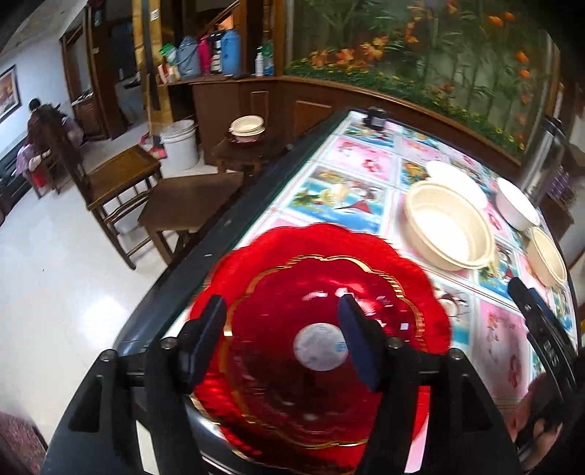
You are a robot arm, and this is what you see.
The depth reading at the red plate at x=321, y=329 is 17.1 cm.
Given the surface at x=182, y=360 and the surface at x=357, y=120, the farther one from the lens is the surface at x=357, y=120.
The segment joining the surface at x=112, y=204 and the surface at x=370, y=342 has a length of 177.6 cm.
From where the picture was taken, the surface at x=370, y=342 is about 7.6 cm away.
